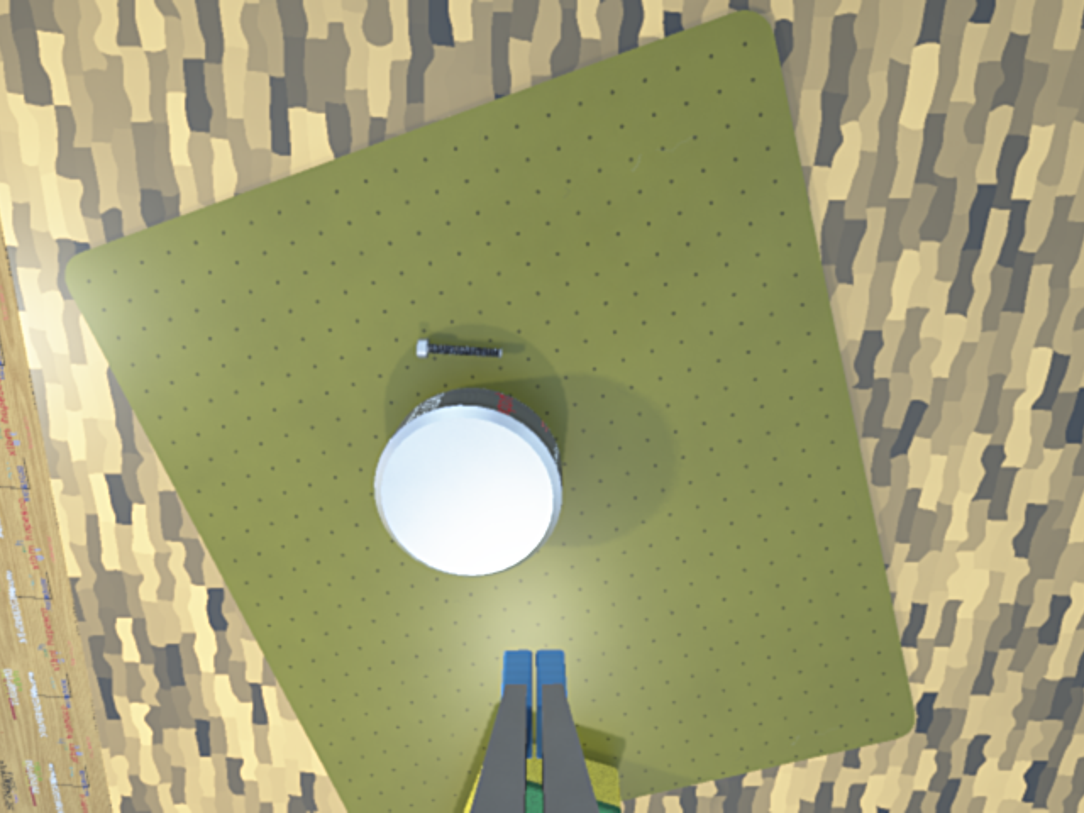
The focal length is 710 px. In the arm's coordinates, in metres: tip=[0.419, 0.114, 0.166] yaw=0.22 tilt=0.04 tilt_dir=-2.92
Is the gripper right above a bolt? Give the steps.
Bolt: at (451, 349)
Going straight down, the gripper lands at: (548, 420)
Offset right in the image ≈ -0.045 m
Offset up in the image ≈ 0.036 m
Image right, in the arm's axes = (cos(yaw), sin(yaw)) = (cos(0.22), sin(0.22)) = (0.976, 0.218)
Image up, in the arm's axes = (-sin(yaw), cos(yaw)) = (-0.218, 0.976)
Move = offset right × image right + offset up × image up = -0.045 × (0.976, 0.218) + 0.036 × (-0.218, 0.976) = (-0.052, 0.025) m
New position = tip + move = (0.419, 0.114) + (-0.052, 0.025) = (0.367, 0.139) m
Distance to move = √((-0.052)² + 0.025²) = 0.058 m
Lined up (within 0.02 m)? 0.058 ≥ 0.02, so no
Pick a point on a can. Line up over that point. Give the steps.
Can: at (470, 483)
Going straight down, the gripper lands at: (548, 420)
Offset right in the image ≈ -0.035 m
Offset up in the image ≈ -0.018 m
Image right, in the arm's axes = (cos(yaw), sin(yaw)) = (cos(0.22), sin(0.22)) = (0.976, 0.218)
Image up, in the arm's axes = (-sin(yaw), cos(yaw)) = (-0.218, 0.976)
Move = offset right × image right + offset up × image up = -0.035 × (0.976, 0.218) + (-0.018) × (-0.218, 0.976) = (-0.030, -0.025) m
New position = tip + move = (0.419, 0.114) + (-0.030, -0.025) = (0.389, 0.089) m
Distance to move = √((-0.030)² + (-0.025)²) = 0.039 m
Lined up already (within 0.02 m)? 0.039 ≥ 0.02, so no
